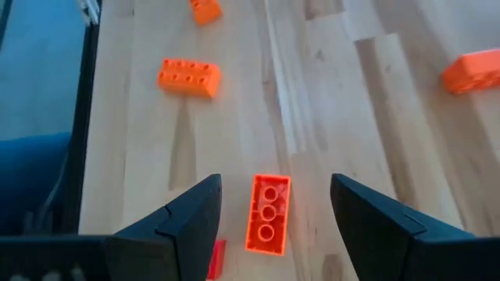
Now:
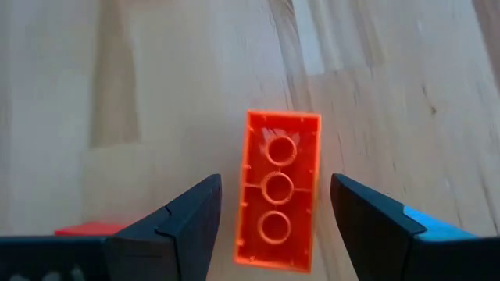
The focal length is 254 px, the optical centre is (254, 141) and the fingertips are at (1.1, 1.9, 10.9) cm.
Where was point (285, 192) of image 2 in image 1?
[272, 215]
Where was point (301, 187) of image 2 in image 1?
[279, 213]
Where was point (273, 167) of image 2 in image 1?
[266, 202]
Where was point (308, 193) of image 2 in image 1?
[283, 216]
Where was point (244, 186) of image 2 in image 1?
[252, 211]
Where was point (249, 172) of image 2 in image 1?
[255, 204]
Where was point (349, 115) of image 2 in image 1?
[309, 176]
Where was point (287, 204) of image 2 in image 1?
[272, 221]
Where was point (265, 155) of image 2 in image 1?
[262, 196]
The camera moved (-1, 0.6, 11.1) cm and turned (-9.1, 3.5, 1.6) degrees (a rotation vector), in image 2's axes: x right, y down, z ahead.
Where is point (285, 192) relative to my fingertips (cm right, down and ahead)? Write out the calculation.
In image 1: (272, 215)
Lens distortion: small
With the camera's turn undone = (272, 215) rotated by (9.1, -3.5, -1.6) degrees = (258, 172)
Disparity in x = 258 - 285 = -27 px
Pixels from centre = 258 - 254 = 4 px
Depth = (focal length * move right - pixels from centre * move ahead) / disparity = (254 * (-1) - 4 * 11.1) / (-27) = (-254 - 44.4) / (-27) = -298.4 / (-27) = 11.1 cm
Right of the camera = (x - centre x) * depth / focal length = (285 - 254) * 11.1 / 254 = 1.4 cm
Down from the camera = (y - centre y) * depth / focal length = (192 - 141) * 11.1 / 254 = 2.2 cm
Offset = (right, down, depth) - fingertips = (1.4, 2.2, 11.1) - (1.1, 1.9, 10.9) = (0.3, 0.3, 0.2) cm
Would the fingertips close on that exact spot? yes
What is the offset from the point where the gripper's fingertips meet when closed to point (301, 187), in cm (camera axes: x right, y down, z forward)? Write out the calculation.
In image 1: (279, 213)
Lens distortion: small
With the camera's turn undone = (279, 213) rotated by (9.1, -3.5, -1.6) degrees = (264, 170)
Disparity in x = 264 - 301 = -37 px
Pixels from centre = 264 - 254 = 10 px
Depth = (focal length * move right - pixels from centre * move ahead) / disparity = (254 * (-1) - 10 * 11.1) / (-37) = (-254 - 111) / (-37) = -365 / (-37) = 9.9 cm
Right of the camera = (x - centre x) * depth / focal length = (301 - 254) * 9.9 / 254 = 1.8 cm
Down from the camera = (y - centre y) * depth / focal length = (187 - 141) * 9.9 / 254 = 1.8 cm
Offset = (right, down, depth) - fingertips = (1.8, 1.8, 9.9) - (1.1, 1.9, 10.9) = (0.7, -0.1, -1.0) cm
Would the fingertips close on that exact spot? yes
